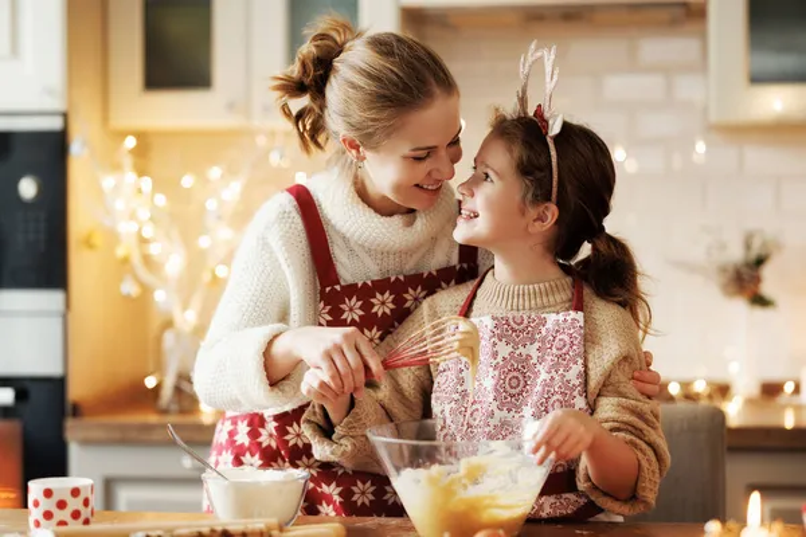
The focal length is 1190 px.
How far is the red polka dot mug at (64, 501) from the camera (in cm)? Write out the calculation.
Edges: (27, 504), (94, 504)
Actual size ~ 8.1 cm
Size in pixels = 94 - 27 = 67 px
Depth = focal length * actual size / size in pixels = 1190 * 8.1 / 67 = 143.9 cm
